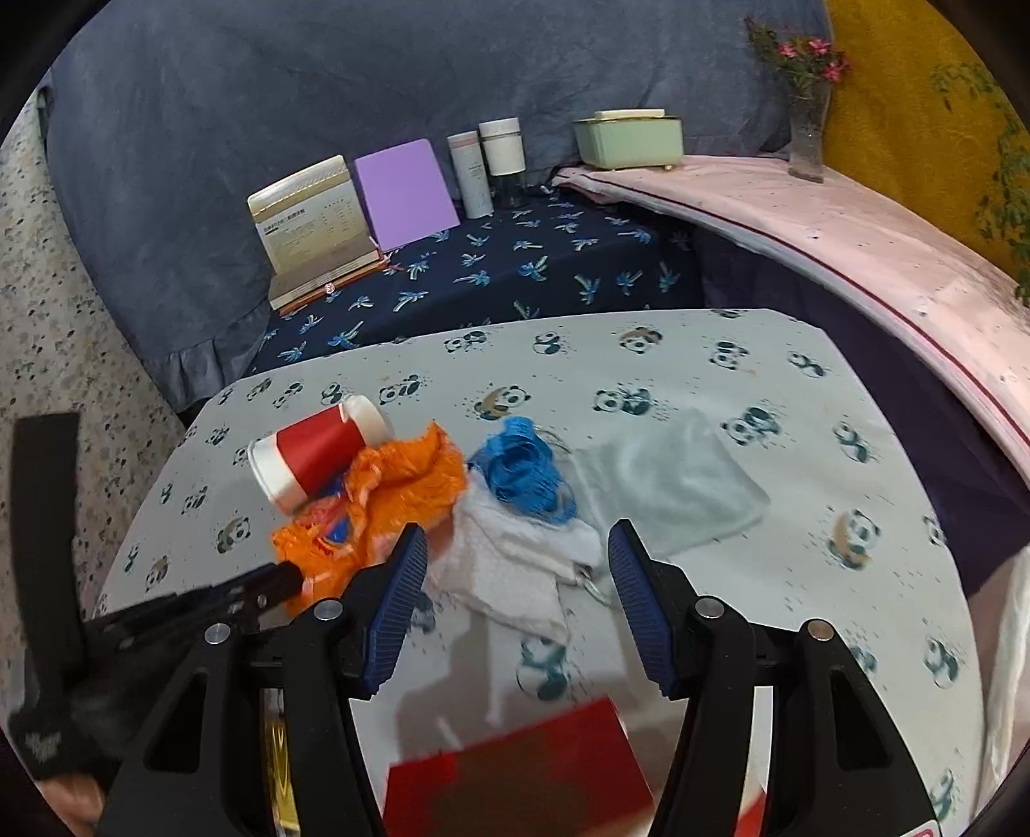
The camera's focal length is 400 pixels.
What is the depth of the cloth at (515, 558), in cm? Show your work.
Physical size ≈ 5.7 cm
Edge pixels: (454, 531), (571, 583)
Size in the image = sqrt((571 - 454)^2 + (583 - 531)^2) = 128 px
Depth = focal length * physical size / size in the image = 400 * 5.7 / 128 = 17.8 cm
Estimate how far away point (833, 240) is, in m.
0.29
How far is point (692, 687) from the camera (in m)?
0.06
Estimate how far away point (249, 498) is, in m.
0.25
